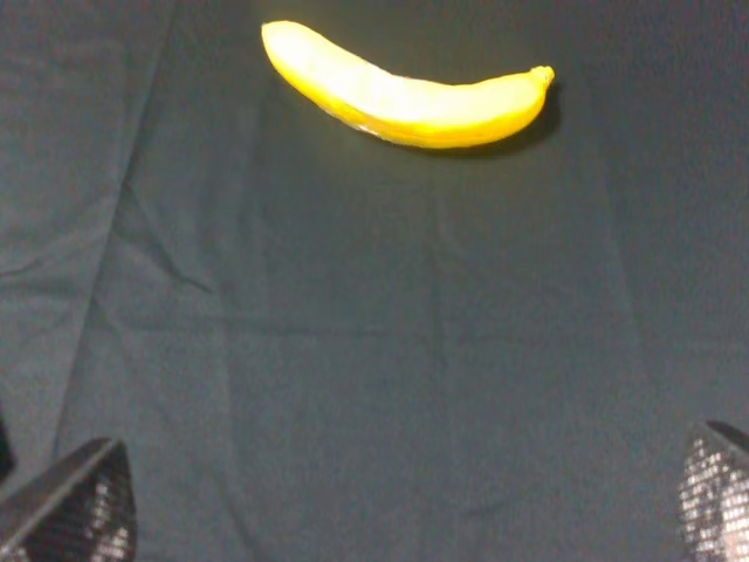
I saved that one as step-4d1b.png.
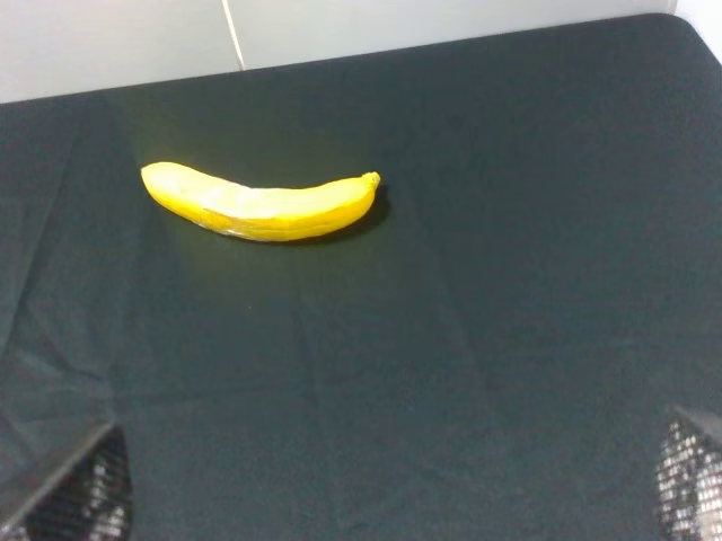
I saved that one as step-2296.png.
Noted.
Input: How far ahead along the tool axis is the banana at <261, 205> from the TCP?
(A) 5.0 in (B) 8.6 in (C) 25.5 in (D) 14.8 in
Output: (D)
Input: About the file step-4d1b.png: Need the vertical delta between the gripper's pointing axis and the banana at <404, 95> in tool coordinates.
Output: 0.7 in up.
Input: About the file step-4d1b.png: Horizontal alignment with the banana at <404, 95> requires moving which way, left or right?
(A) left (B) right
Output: (B)
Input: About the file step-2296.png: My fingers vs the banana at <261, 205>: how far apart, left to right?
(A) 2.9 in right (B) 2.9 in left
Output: (B)
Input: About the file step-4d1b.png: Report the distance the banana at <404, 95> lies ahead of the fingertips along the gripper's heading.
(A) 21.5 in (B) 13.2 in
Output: (B)
